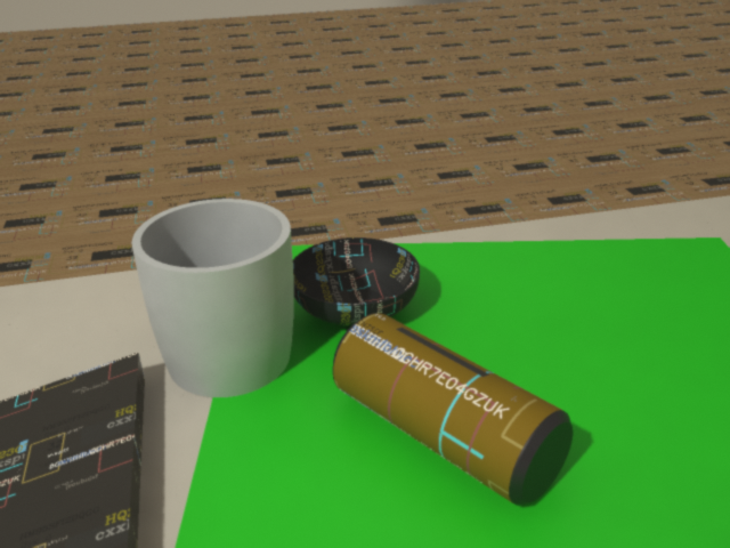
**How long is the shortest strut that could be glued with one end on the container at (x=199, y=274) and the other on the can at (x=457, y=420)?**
4.0cm

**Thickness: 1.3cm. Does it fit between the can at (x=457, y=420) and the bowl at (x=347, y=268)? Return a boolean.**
true

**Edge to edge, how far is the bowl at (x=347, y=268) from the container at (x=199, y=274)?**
0.9cm

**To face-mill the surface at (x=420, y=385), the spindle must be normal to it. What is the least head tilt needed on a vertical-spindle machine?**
41°

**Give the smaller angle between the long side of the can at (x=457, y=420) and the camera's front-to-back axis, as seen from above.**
45°

